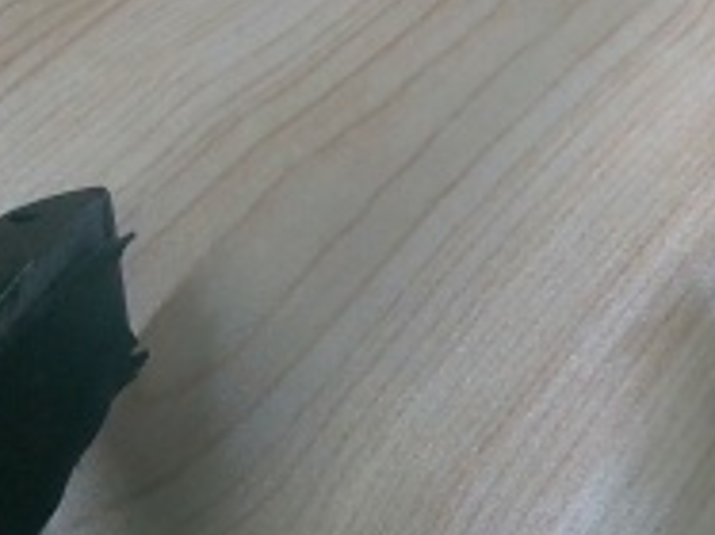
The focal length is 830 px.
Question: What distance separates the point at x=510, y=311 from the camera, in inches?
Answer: Around 4.3 in.

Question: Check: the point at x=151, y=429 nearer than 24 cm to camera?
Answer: Yes.

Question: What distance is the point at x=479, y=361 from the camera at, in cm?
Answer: Around 10.6 cm.

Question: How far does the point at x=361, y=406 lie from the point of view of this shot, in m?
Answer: Around 0.105 m.

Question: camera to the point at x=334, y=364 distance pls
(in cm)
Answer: Around 10.7 cm.

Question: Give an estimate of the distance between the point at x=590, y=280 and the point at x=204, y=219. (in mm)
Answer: Around 53 mm.

